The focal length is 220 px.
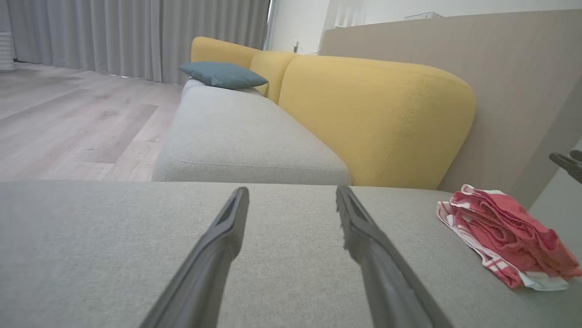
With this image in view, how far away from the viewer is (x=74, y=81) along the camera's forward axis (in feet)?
7.105

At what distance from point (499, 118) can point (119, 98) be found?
104.01 inches

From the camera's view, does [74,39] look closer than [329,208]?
No

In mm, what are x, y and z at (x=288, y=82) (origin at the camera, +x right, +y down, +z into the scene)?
(-16, -589, 1424)

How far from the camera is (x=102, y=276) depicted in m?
0.196

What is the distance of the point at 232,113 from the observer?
857 mm

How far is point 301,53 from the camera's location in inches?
80.38

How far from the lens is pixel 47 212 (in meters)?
0.253

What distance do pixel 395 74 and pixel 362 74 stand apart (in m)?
0.151

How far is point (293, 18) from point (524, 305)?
8.867 ft

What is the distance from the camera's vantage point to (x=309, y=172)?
64.2 cm

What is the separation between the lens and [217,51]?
2454 mm

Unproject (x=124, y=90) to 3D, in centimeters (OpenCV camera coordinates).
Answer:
(-174.5, -87.6, 226.6)

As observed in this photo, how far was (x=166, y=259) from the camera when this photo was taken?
0.225m

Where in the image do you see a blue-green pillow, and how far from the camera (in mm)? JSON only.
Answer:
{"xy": [223, 74], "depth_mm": 1510}

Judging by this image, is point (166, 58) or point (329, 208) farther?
point (166, 58)

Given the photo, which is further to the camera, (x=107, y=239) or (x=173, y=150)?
(x=173, y=150)

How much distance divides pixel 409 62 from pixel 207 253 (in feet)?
3.856
